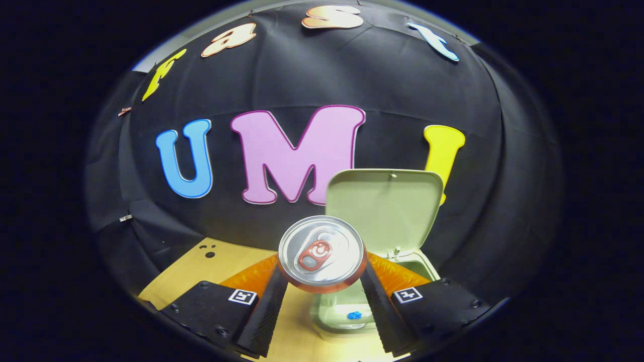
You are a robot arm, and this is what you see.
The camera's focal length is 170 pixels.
camera depth of the red aluminium pop can @ x=322, y=254 ... 0.087 m
camera depth of the spot at x=386, y=96 ... 0.318 m
camera depth of the spot at x=374, y=75 ... 0.295 m
camera depth of the spot at x=420, y=264 ... 0.229 m
camera depth of the spot at x=413, y=185 ... 0.218 m
camera depth of the spot at x=459, y=171 ... 0.372 m
